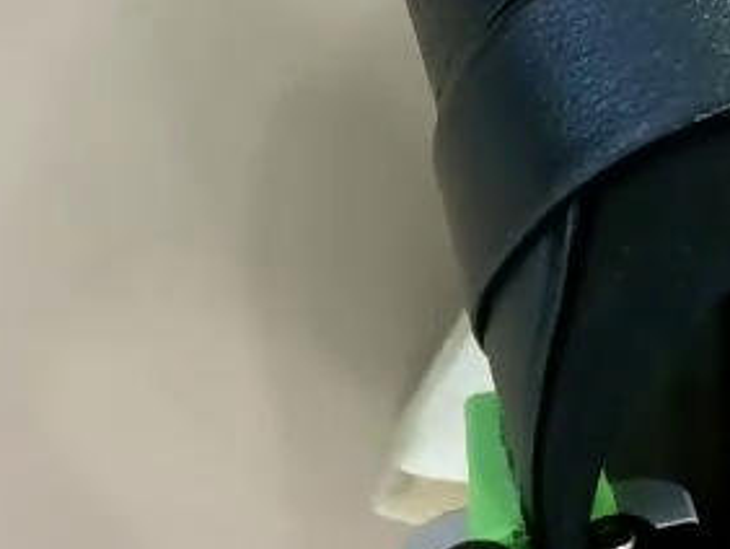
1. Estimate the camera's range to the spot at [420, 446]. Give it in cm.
42.9
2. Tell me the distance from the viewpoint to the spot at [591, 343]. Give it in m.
0.098
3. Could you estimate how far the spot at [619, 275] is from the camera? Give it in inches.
3.7
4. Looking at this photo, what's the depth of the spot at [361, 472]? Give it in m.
0.457
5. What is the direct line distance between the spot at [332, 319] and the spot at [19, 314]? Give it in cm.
16.0
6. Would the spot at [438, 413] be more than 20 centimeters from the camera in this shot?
Yes.
